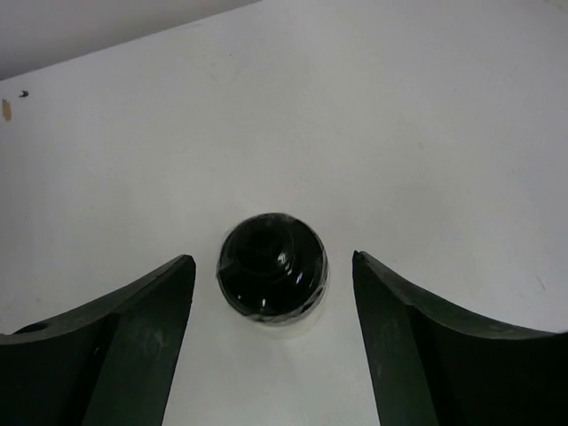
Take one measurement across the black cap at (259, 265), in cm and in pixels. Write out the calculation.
Actual span ≈ 5.4 cm
Endpoints: (219, 260), (325, 275)
Span in the image = sqrt((325 - 219)^2 + (275 - 260)^2) = 107 px
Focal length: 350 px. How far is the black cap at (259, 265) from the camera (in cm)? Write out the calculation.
Depth = focal length * actual span / span in the image = 350 * 5.4 / 107 = 17.7 cm
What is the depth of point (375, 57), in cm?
36.6
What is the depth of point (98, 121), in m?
0.357
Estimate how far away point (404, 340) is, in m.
0.088
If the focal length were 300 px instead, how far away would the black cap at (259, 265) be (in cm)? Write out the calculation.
Depth = focal length * actual span / span in the image = 300 * 5.4 / 107 = 15.1 cm
